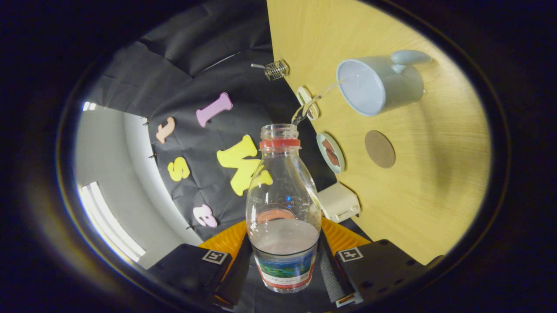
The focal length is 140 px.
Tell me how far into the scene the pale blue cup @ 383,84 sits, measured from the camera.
The distance between the lens and the pale blue cup @ 383,84 is 0.079 m.
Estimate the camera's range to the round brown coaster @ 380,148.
The camera is separated from the round brown coaster @ 380,148 by 0.272 m.
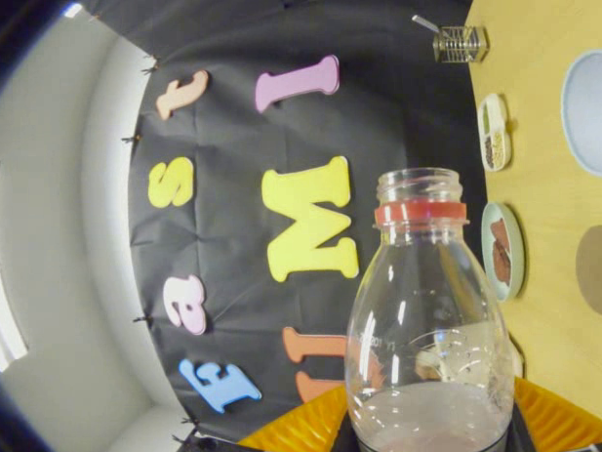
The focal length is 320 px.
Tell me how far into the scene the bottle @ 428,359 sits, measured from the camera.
The distance between the lens and the bottle @ 428,359 is 0.078 m.
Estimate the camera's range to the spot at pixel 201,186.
The camera is separated from the spot at pixel 201,186 by 1.110 m.
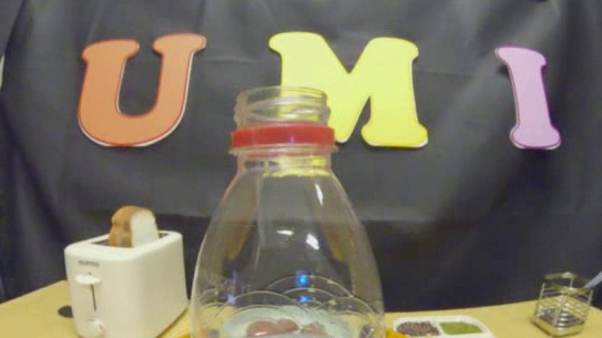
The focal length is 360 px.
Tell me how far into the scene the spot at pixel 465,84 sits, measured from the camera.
The distance between the lens and the spot at pixel 465,84 is 0.780 m.
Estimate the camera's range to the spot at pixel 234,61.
The camera is separated from the spot at pixel 234,61 by 0.777 m.
